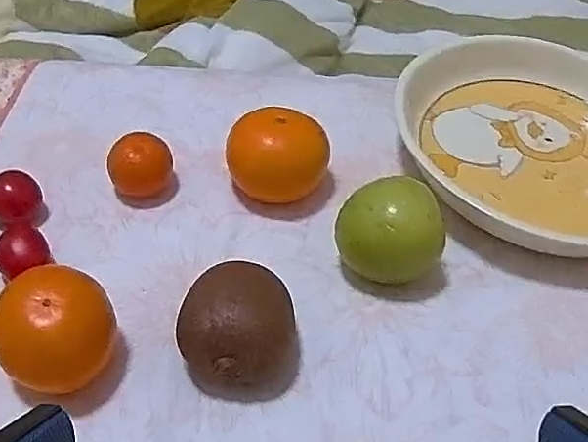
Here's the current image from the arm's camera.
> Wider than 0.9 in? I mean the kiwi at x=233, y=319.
yes
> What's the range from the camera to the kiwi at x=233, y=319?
Somewhere near 31.2 cm.
